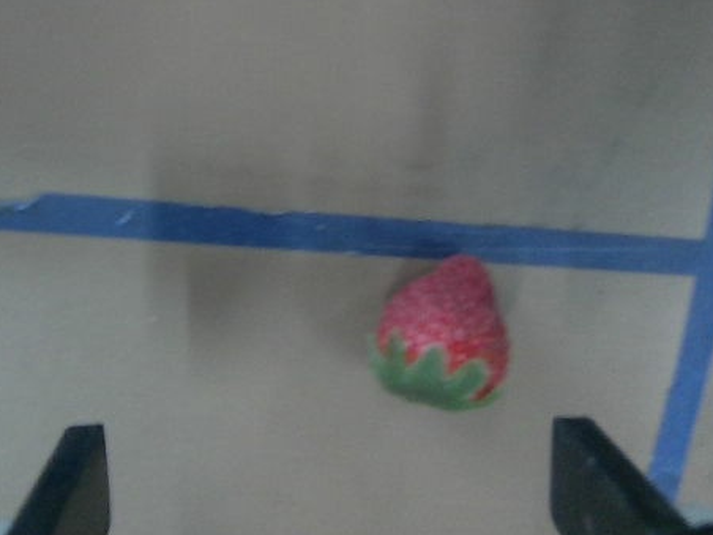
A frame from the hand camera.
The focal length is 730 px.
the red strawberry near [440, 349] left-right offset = Right 25 mm
